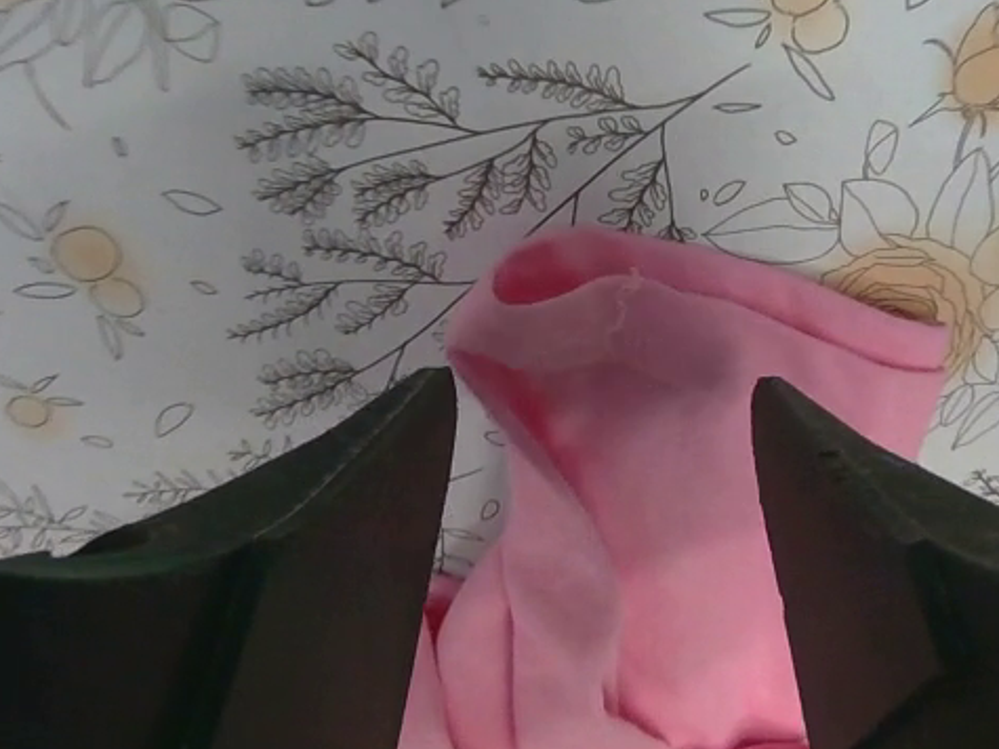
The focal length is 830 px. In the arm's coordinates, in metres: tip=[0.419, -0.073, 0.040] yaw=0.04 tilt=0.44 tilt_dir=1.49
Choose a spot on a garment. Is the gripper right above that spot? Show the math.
Garment: at (608, 653)
Where the gripper would land: (598, 365)
Error right in the picture ≈ 0.002 m
Error up in the picture ≈ -0.061 m
Picture right, in the arm's axes = (cos(yaw), sin(yaw)) = (cos(0.04), sin(0.04)) = (0.999, 0.040)
Picture up, in the arm's axes = (-sin(yaw), cos(yaw)) = (-0.040, 0.999)
Move = error right × picture right + error up × picture up = 0.002 × (0.999, 0.040) + (-0.061) × (-0.040, 0.999) = (0.004, -0.061) m
Target = tip + move = (0.419, -0.073) + (0.004, -0.061) = (0.423, -0.134) m
Length of the move = √(0.004² + (-0.061)²) = 0.061 m
Lined up (within 0.02 m)? 0.061 ≥ 0.02, so no
